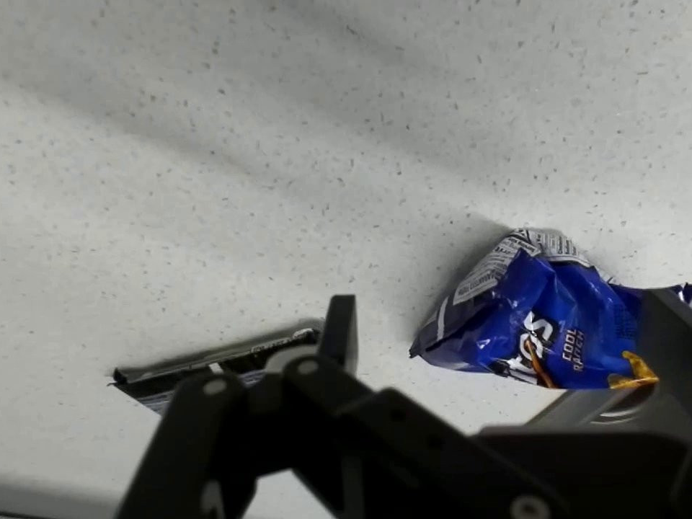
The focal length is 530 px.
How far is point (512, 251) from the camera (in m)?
0.27
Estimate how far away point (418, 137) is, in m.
0.24
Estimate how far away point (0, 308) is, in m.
0.31
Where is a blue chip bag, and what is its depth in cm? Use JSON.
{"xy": [533, 323], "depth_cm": 27.8}
